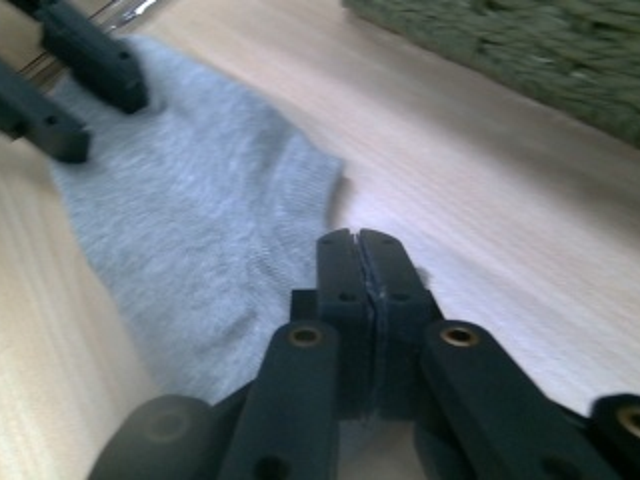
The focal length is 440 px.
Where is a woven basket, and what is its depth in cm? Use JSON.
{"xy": [629, 63], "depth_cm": 9.8}
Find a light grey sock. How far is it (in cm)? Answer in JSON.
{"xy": [199, 195], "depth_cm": 12.7}
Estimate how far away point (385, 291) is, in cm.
7.6
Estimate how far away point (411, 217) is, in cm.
12.1
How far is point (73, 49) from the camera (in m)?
0.154
